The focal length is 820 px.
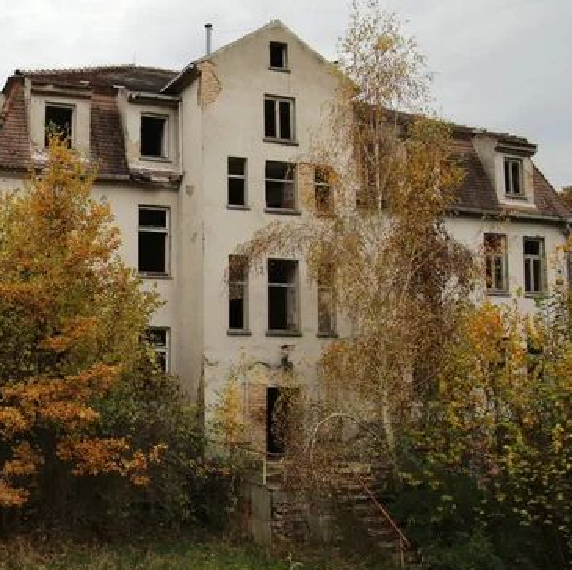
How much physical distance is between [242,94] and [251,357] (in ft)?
25.3

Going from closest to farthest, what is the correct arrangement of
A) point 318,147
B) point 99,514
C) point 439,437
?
point 439,437 → point 99,514 → point 318,147

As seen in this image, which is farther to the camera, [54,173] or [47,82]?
[47,82]

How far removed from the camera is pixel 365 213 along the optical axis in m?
21.4

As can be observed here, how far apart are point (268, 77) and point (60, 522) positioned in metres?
14.1

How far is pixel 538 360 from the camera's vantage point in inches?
585

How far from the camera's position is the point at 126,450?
1759 cm

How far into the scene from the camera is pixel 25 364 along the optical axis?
1700cm

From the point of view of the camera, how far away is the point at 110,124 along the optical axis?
970 inches

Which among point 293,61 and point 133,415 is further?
point 293,61

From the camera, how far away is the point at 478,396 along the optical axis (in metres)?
15.2

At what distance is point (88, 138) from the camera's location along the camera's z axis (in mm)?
23859

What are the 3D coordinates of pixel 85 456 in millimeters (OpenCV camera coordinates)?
(-4096, 3502, 16597)

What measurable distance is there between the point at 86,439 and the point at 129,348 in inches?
83.3

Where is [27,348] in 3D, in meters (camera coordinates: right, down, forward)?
(-5.39, 1.32, 17.03)

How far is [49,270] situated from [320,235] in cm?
741

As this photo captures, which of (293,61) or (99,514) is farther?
(293,61)

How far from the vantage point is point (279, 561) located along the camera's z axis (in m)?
16.5

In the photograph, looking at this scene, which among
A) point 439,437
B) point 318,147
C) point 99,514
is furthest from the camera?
point 318,147

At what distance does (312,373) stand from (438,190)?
640cm

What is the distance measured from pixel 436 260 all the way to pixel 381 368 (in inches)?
123

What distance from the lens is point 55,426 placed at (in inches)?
670

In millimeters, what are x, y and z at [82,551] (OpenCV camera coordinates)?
(-4152, 5442, 16487)
